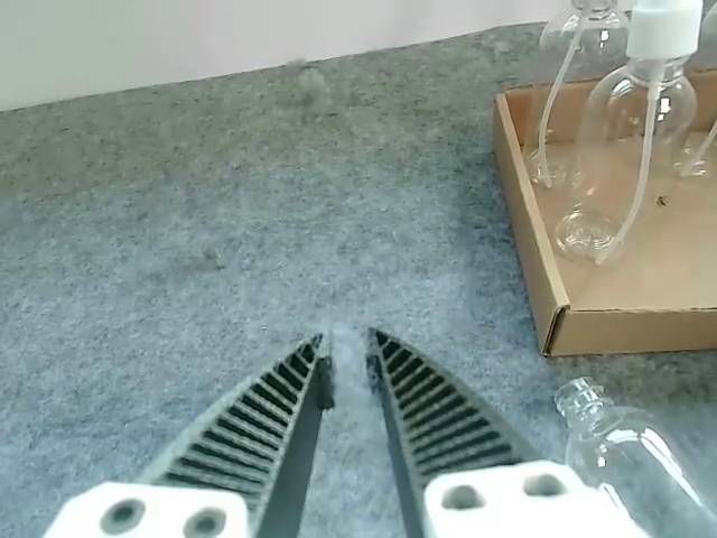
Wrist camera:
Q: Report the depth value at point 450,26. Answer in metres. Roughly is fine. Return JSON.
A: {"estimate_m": 0.40}
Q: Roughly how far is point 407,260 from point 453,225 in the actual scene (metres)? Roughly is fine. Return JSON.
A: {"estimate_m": 0.04}
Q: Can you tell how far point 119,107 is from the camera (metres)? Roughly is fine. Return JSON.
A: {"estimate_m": 0.40}
